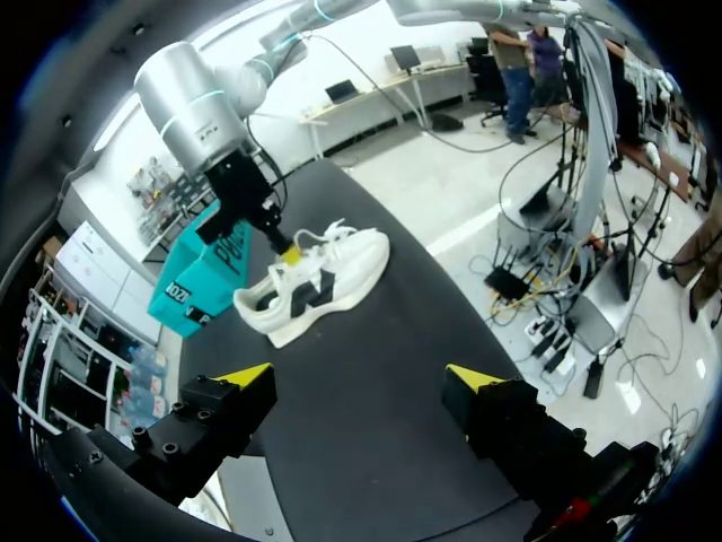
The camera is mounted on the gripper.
Q1. Depth check: which is nearer the camera, pixel [293, 125] or pixel [372, 233]?
A1. Pixel [372, 233] sits closer.

Q2. Depth check: which is nearer the camera, pixel [544, 285] or pixel [357, 326]?
A2. Pixel [357, 326] sits closer.

Q3. Depth check: which is nearer the camera, pixel [299, 84] or pixel [387, 318]?
A3. Pixel [387, 318] sits closer.

